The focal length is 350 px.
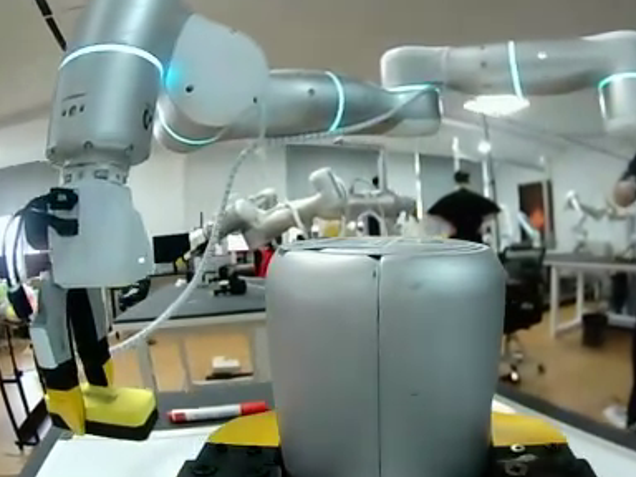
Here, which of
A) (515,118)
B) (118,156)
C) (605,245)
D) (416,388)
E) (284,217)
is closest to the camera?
(416,388)

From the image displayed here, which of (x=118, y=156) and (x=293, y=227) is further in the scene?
(x=293, y=227)

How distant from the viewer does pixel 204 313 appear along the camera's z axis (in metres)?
1.271

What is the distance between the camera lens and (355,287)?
6.1 centimetres

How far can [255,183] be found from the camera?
457.6 centimetres

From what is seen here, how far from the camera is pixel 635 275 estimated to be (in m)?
2.166

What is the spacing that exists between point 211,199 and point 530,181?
4.354 m

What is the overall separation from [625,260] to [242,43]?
3258 mm

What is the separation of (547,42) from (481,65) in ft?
0.399

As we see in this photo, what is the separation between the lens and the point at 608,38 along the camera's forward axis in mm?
327

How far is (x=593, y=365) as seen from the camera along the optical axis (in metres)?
1.820

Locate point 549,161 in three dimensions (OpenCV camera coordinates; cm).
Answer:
(311.0, -113.9, 399.4)

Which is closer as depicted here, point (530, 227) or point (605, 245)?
point (605, 245)

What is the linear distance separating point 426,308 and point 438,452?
0.104ft

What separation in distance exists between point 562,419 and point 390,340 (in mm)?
397

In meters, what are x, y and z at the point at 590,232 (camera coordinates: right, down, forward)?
(2.655, -0.105, 2.704)

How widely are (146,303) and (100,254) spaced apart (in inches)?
60.38

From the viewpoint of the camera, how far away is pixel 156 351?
3149 millimetres

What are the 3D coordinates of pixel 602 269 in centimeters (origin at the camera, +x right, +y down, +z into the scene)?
(237.9, 22.8, 225.3)

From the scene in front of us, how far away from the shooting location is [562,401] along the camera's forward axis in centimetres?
149.2

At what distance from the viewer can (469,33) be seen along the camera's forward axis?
2334 mm

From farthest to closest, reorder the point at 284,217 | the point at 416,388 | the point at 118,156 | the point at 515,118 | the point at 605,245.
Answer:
the point at 515,118 > the point at 605,245 > the point at 284,217 > the point at 118,156 > the point at 416,388

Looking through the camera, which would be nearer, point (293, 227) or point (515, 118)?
point (293, 227)
